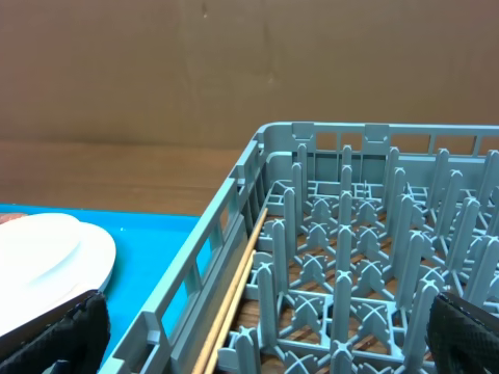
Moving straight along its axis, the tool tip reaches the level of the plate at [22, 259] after 0.184 meters.
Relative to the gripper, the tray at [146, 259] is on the left.
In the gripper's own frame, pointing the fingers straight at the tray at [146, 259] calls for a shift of 0.138 meters left and 0.162 meters down.
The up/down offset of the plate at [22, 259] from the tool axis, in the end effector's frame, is 0.123 meters down.
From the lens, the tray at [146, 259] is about 0.379 meters away.
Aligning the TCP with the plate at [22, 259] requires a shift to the left.
